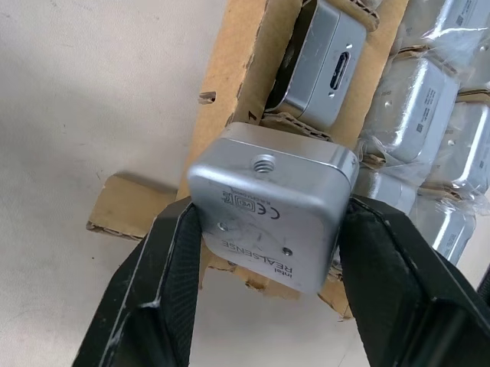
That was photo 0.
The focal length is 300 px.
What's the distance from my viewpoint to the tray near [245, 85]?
That's 97 millimeters.
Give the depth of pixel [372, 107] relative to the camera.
I'd say 117 millimeters.
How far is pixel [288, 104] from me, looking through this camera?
I'd say 98 millimeters.
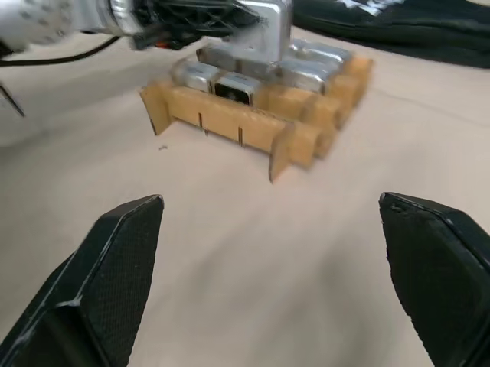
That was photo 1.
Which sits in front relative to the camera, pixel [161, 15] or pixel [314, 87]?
Pixel [161, 15], I think.
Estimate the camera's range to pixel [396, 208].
88 millimeters.
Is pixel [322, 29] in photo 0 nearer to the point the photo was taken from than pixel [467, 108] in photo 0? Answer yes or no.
yes
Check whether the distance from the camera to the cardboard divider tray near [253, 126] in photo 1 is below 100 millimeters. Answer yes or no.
no
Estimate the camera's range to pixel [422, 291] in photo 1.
Roughly 75 millimeters from the viewpoint.
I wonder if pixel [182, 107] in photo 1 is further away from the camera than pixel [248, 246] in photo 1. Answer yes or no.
yes
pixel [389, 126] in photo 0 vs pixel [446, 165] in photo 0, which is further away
Pixel [446, 165] in photo 0 is further.
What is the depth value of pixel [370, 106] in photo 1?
It's roughly 316 millimeters from the lens.
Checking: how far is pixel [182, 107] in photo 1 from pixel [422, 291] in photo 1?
approx 262 millimeters
